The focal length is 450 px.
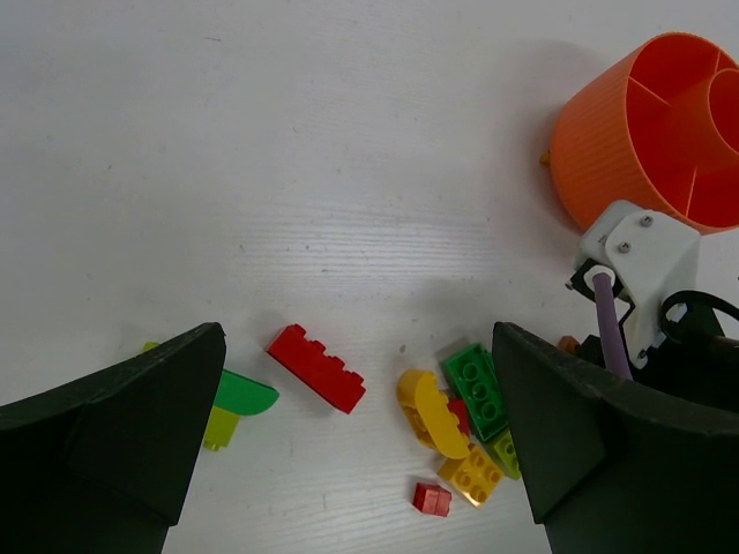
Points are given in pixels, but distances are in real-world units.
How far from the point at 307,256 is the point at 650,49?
0.950 ft

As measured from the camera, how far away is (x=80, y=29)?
0.28 metres

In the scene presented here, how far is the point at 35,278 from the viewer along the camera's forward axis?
0.26 m

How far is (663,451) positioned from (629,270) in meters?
0.18

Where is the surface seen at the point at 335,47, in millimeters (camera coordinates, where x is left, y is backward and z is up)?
(28, -338, 177)

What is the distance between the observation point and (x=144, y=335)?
27.2 centimetres

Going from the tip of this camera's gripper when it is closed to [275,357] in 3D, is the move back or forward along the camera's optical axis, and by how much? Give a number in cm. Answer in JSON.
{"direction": "forward", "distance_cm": 11.9}

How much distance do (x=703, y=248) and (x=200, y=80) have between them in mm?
473

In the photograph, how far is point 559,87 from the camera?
406 millimetres

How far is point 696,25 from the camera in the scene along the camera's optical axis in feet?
1.58

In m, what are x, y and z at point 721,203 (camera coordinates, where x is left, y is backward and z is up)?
(-0.273, -0.350, 0.062)

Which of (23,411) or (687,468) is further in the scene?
(23,411)

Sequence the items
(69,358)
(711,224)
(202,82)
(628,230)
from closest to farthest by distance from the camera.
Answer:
(628,230), (69,358), (202,82), (711,224)

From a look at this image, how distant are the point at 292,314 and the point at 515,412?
0.651 ft

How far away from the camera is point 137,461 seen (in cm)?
9.8

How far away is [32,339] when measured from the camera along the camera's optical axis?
0.25 metres

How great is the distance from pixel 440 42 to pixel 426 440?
0.31m

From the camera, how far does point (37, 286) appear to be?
0.842 feet

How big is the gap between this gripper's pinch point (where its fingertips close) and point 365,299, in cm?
17.0

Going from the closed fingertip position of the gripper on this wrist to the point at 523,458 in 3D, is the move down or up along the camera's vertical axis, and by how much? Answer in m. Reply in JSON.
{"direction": "down", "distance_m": 0.031}

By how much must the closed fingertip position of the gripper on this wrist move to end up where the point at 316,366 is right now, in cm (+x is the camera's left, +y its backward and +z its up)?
(2.8, -12.4, -3.4)

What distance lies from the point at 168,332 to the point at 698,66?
42.9 cm

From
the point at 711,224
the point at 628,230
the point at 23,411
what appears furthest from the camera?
the point at 711,224

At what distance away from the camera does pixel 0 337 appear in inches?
9.77

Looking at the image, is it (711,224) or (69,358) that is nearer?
(69,358)

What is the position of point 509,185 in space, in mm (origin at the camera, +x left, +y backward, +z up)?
(-114, -373, 81)

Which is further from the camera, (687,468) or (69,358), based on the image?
(69,358)
